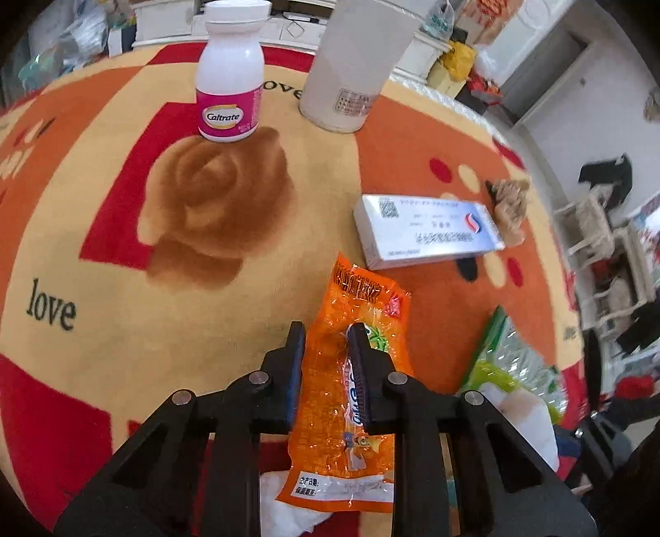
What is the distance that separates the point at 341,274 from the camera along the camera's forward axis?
0.13m

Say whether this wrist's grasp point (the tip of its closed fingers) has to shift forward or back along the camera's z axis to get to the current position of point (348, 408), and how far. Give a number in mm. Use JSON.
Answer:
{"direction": "back", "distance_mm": 29}

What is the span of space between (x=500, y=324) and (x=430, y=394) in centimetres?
12.2

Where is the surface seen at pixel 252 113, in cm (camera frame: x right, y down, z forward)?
(-5.4, -11.2, 15.2)

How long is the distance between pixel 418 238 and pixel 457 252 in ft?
0.11

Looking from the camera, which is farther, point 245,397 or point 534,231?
point 534,231

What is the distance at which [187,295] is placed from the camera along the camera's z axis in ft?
0.39

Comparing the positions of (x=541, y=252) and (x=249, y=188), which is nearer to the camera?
(x=249, y=188)

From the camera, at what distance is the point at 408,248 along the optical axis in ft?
0.48

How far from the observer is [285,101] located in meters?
0.20

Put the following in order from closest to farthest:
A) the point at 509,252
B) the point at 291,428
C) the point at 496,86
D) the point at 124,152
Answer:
the point at 291,428 < the point at 124,152 < the point at 509,252 < the point at 496,86

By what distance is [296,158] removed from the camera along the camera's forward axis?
174 millimetres

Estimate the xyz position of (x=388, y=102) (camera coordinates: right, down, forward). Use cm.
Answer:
(7.3, -20.0, 25.0)

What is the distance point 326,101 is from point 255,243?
13.0 centimetres

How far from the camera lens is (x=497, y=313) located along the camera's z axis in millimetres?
157

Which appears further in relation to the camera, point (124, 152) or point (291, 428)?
point (124, 152)

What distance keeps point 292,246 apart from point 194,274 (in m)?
0.06

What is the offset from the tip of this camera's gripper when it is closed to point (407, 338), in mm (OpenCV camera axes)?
(49, 6, 15)

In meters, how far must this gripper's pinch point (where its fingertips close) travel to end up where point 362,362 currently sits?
0.04

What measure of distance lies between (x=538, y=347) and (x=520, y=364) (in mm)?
95

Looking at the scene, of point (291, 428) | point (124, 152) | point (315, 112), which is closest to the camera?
point (291, 428)

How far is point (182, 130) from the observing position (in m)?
0.15

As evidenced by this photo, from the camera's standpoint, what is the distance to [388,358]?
0.303 feet

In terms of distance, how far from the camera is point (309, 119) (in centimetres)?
19.2

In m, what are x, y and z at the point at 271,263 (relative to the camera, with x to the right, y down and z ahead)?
(-0.031, -0.004, 0.139)

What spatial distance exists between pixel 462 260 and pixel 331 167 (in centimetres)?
12.4

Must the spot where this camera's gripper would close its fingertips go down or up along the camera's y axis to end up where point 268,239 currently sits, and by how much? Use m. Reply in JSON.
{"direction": "up", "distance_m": 0.052}
